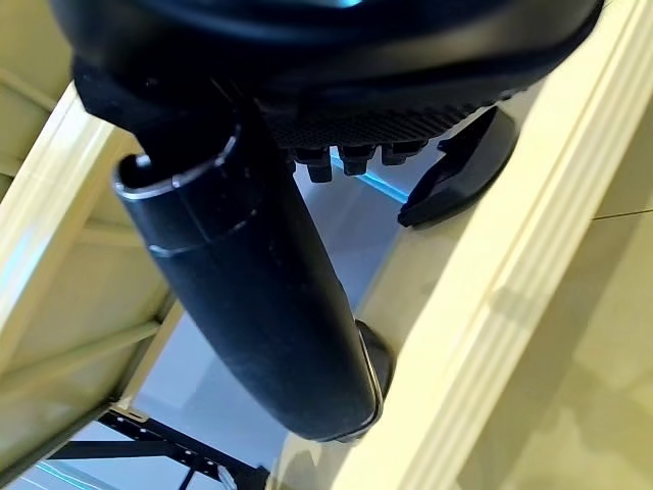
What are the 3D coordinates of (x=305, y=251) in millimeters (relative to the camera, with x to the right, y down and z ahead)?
(-4, -1, 64)

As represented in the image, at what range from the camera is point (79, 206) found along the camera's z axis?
0.268 metres

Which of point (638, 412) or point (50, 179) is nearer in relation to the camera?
point (50, 179)

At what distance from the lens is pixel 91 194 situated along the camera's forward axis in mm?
272

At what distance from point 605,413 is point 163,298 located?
2.726 feet

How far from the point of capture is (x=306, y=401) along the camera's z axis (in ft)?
0.255

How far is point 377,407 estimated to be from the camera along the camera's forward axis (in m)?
0.094

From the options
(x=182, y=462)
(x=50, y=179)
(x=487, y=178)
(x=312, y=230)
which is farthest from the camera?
(x=182, y=462)

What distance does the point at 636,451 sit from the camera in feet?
1.244

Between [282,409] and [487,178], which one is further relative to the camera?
[487,178]

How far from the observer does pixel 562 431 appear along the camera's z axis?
0.483 metres

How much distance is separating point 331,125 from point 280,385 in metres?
0.060

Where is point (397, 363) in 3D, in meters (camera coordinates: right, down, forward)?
(0.083, 0.127, 0.359)

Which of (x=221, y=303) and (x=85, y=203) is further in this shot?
(x=85, y=203)

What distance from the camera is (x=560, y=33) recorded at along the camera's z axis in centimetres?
4.6

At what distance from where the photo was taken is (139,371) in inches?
28.28

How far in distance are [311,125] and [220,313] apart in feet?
0.138

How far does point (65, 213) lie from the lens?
10.25 inches

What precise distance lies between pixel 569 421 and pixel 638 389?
0.111 meters

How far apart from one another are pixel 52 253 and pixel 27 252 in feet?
0.056

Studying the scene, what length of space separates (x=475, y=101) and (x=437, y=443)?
276mm

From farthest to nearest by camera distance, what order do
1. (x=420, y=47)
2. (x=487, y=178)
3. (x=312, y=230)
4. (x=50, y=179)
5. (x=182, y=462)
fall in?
(x=182, y=462)
(x=487, y=178)
(x=50, y=179)
(x=312, y=230)
(x=420, y=47)

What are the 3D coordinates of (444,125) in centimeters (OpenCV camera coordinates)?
(2.5, -2.7, 6.5)
